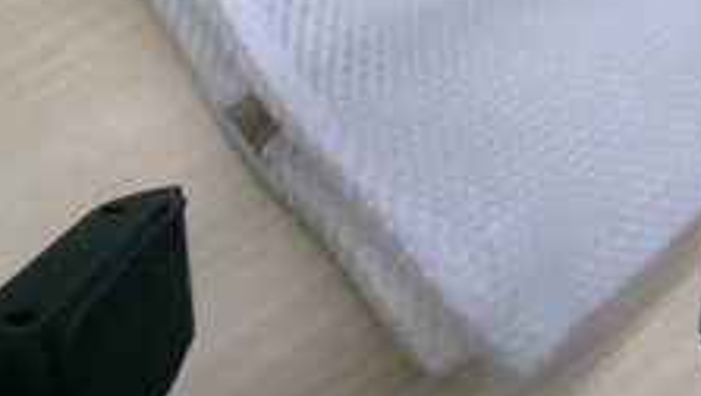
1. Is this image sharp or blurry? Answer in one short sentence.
The image is somewhat blurry and lacks fine detail.
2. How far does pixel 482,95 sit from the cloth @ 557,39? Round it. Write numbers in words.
three centimetres
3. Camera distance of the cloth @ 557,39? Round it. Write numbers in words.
nineteen centimetres
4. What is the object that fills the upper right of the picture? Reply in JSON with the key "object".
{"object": "folded white cloth"}
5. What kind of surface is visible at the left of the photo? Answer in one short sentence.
It is a light surface with a wood-grain look.
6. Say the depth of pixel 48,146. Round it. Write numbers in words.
eighteen centimetres
